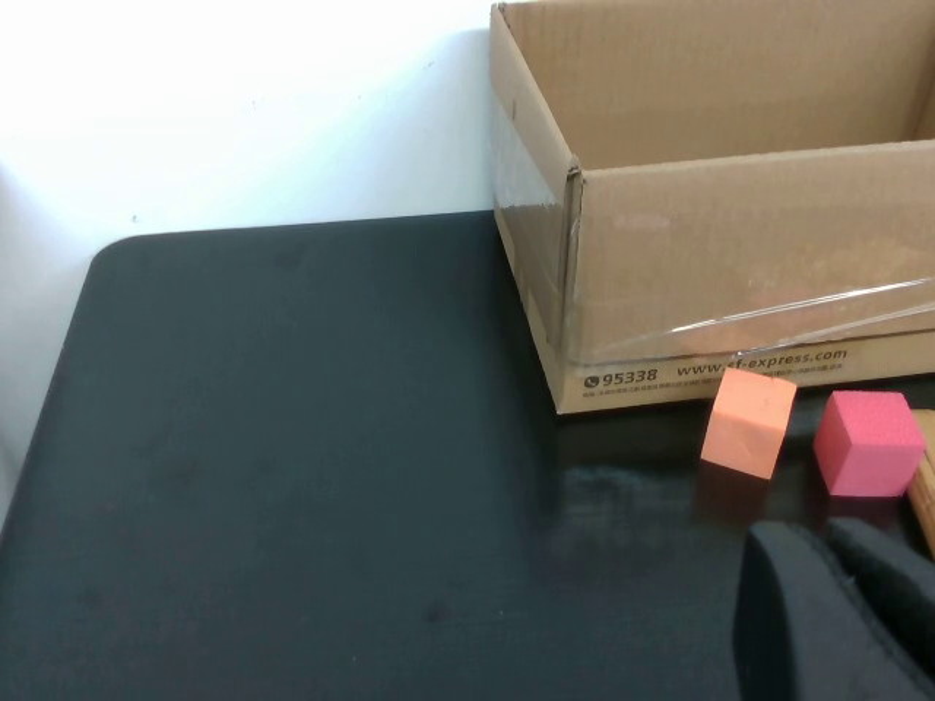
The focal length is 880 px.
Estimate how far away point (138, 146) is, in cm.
57.5
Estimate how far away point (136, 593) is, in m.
0.390
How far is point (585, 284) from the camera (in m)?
0.408
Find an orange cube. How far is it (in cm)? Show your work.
Pixel: (748, 421)
Opposite edges: (736, 471), (760, 375)
Size in the image = sqrt((760 - 736)**2 + (471 - 375)**2) = 99 px
Real size ~ 5.0 cm
Depth = focal length * real size / size in the image = 880 * 5.0 / 99 = 44.4 cm
